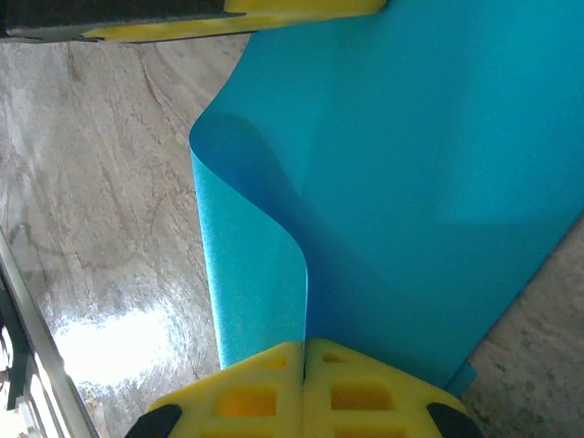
* **true distance pixel (130, 22) to the paper at (441, 168):** 2.4 in.
* **distance from camera to pixel (130, 386):** 7.2 in.
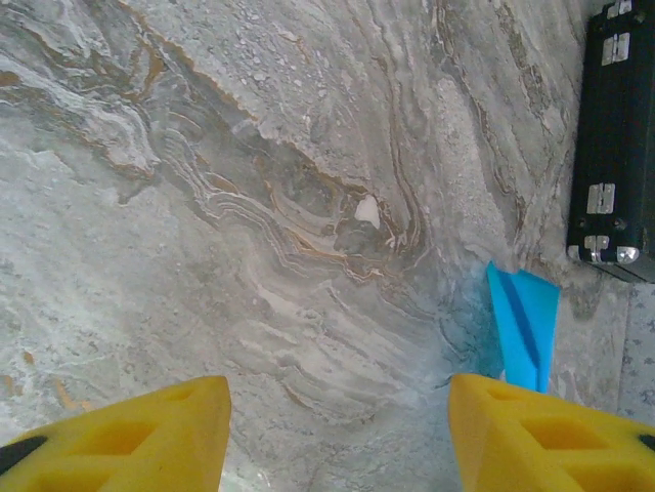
* **true distance pixel (433, 262) to the blue paper at (522, 323):** 3.8 in.
* **distance from camera to pixel (212, 282):** 7.1 in.
